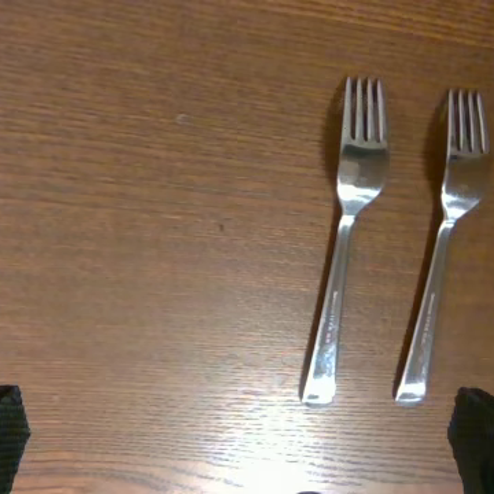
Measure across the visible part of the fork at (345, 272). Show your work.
Physical size ~ 18.7 cm
Edges: (327, 403), (373, 80)
Apparent size = sqrt((373 - 327)**2 + (403 - 80)**2) = 326 px
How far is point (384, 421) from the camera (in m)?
0.283
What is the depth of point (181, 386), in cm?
25.5
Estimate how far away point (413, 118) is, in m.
0.239
